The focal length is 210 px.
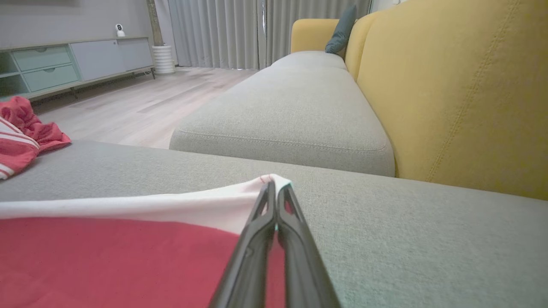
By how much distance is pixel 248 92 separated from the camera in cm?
70.3

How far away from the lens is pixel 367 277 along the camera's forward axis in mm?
158

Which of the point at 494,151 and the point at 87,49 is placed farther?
the point at 87,49

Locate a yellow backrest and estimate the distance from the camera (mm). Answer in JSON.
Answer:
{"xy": [449, 85], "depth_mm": 343}

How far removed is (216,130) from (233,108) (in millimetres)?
105

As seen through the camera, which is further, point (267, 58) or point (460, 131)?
point (267, 58)

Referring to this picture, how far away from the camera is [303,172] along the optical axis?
0.304m

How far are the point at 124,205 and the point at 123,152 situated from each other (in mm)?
196

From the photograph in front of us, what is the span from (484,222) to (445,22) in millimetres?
378

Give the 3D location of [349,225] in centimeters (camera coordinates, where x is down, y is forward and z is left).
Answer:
(5.3, 20.4, -7.3)

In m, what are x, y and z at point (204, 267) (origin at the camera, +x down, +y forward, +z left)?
(0.070, 0.151, 0.051)

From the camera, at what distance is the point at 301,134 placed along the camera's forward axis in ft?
1.573

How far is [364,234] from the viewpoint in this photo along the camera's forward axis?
195mm

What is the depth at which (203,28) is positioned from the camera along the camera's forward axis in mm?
3352

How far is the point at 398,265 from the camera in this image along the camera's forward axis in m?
0.166

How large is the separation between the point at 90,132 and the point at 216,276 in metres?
1.692

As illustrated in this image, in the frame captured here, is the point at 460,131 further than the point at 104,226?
Yes

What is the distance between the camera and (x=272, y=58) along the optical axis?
3.384 m
